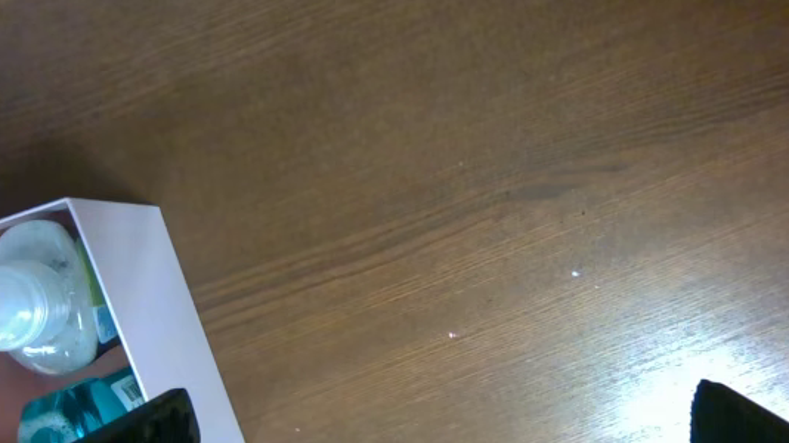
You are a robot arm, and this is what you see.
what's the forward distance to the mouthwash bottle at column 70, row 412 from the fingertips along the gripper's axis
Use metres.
0.105 m

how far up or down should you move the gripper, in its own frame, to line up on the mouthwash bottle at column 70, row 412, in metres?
down: 0.103 m

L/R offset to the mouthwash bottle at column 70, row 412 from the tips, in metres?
left: 0.176 m

